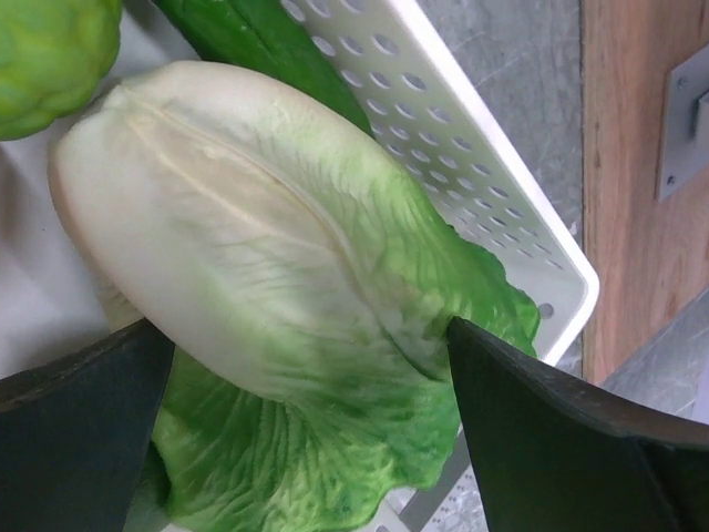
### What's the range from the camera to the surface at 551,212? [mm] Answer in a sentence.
The camera sees the surface at 551,212 at a depth of 182 mm.

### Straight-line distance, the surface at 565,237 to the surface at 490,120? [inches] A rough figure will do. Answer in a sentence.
The distance from the surface at 565,237 to the surface at 490,120 is 3 in.

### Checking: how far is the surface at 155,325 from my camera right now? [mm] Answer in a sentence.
Along the camera's viewing axis, the surface at 155,325 is 125 mm out.

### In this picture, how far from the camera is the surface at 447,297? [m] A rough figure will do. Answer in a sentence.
The camera sees the surface at 447,297 at a depth of 0.14 m.

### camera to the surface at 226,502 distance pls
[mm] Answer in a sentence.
The range from the camera to the surface at 226,502 is 145 mm.

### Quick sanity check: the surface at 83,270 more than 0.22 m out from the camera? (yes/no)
No.

